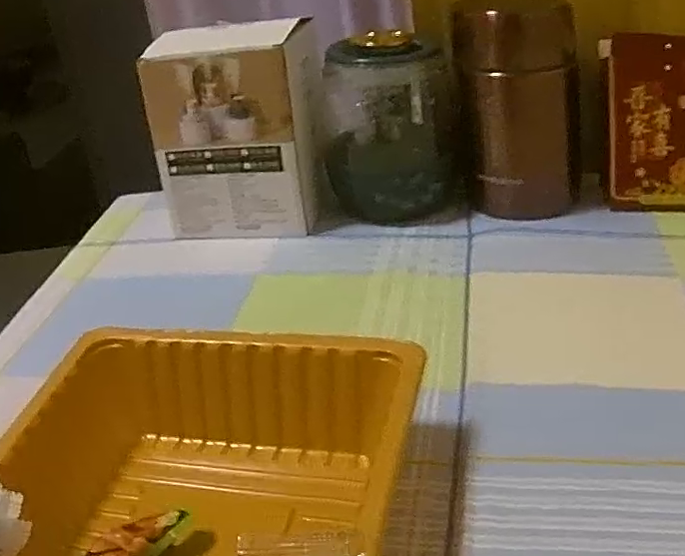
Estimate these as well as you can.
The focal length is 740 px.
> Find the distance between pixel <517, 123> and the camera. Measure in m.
Its depth is about 0.636 m.
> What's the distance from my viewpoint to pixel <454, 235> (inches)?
Looks like 26.0 in.
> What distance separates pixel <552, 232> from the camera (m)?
It's 0.645 m away.
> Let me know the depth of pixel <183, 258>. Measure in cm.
Pixel <183, 258> sits about 67.5 cm away.
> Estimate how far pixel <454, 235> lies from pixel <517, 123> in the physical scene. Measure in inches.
Straight line: 4.5 in.
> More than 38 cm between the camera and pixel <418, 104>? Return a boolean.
True
